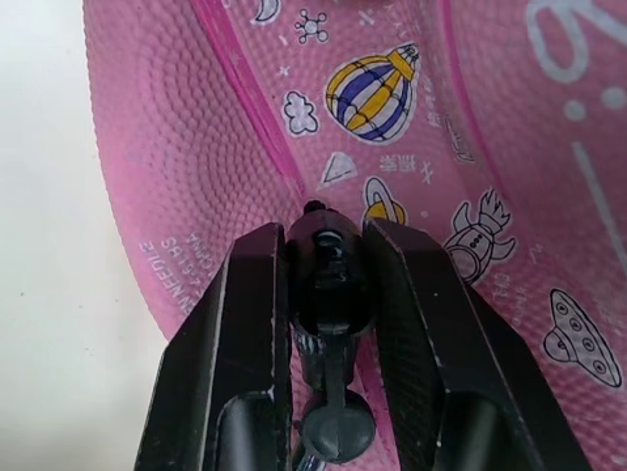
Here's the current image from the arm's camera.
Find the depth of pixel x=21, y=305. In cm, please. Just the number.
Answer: 12.3
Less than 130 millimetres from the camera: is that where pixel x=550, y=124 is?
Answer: Yes.
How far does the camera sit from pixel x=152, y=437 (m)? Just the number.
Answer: 0.058
